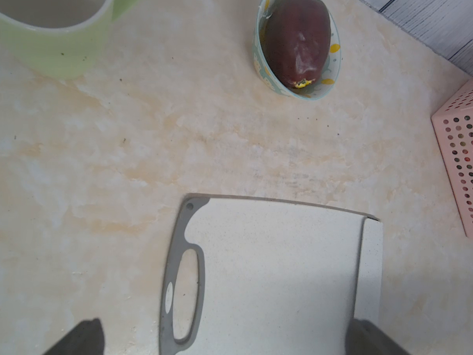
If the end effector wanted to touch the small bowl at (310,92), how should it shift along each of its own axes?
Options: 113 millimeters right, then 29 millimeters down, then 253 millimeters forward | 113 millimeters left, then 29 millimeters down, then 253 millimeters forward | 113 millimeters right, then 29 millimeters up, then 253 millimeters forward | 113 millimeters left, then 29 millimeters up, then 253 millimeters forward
113 millimeters right, then 29 millimeters up, then 253 millimeters forward
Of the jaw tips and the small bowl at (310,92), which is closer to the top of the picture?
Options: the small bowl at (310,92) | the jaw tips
the small bowl at (310,92)
